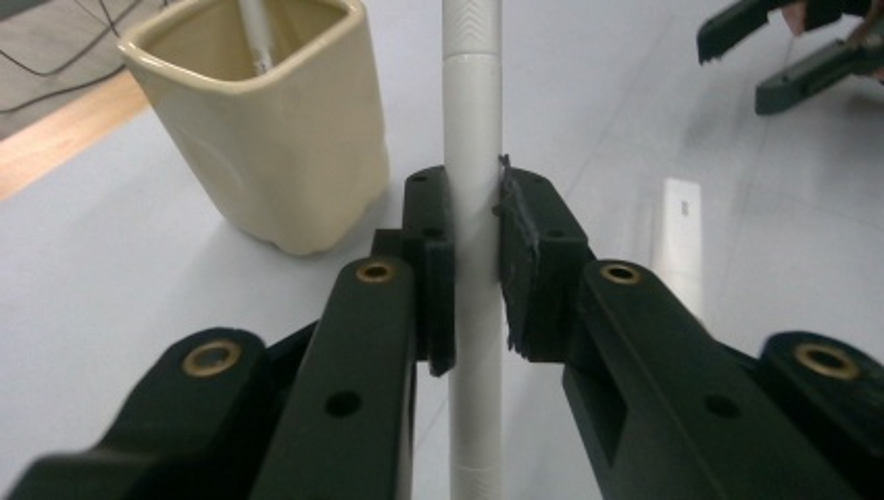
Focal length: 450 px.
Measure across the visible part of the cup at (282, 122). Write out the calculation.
Actual span ≈ 9.5 cm
Edges: (172, 138), (383, 108)
Span in pixels = √((383 - 172)² + (138 - 108)²) = 213 px
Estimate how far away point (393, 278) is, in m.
0.08
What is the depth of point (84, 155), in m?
0.30
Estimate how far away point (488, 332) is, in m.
0.10
